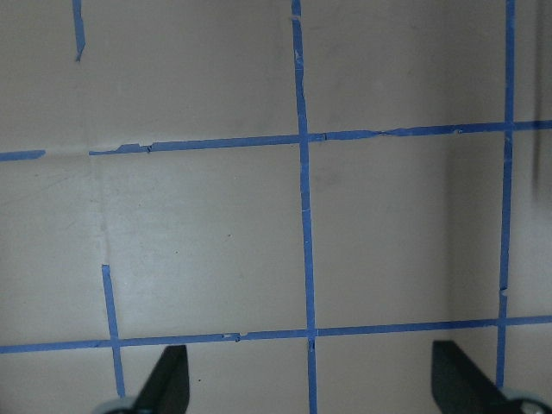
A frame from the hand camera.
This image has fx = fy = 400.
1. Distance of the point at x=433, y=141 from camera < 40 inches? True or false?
True
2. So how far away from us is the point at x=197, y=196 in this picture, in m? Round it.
0.47
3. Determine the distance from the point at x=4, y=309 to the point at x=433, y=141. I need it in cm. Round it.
56
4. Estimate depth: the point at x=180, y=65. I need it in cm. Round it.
45
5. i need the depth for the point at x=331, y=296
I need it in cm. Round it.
49
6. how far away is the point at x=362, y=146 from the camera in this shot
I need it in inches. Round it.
18
